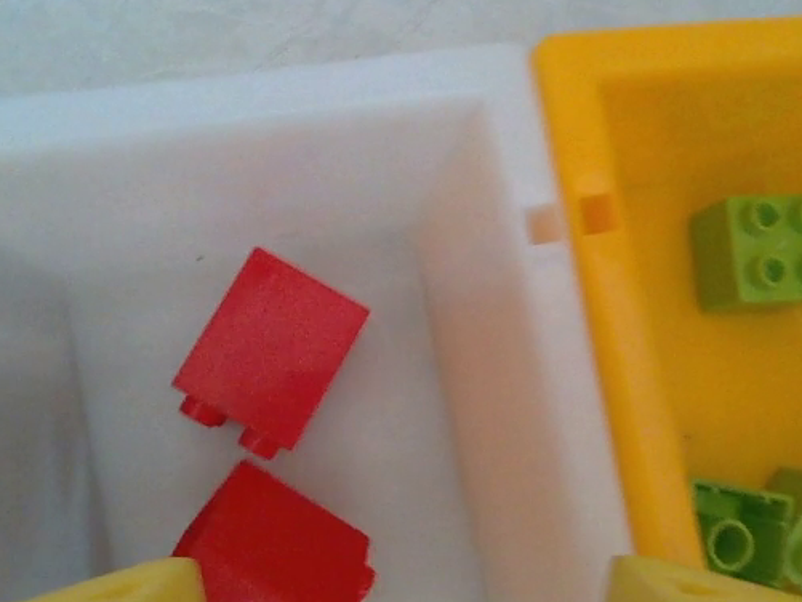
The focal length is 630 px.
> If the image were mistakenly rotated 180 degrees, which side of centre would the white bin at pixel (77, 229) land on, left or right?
right
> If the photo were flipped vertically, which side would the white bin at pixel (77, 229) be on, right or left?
left
